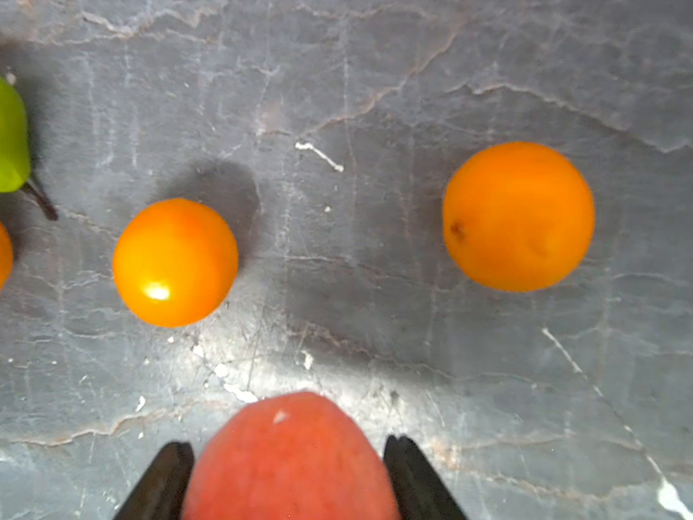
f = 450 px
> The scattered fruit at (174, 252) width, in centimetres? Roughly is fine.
3
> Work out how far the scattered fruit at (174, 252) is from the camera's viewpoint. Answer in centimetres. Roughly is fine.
11
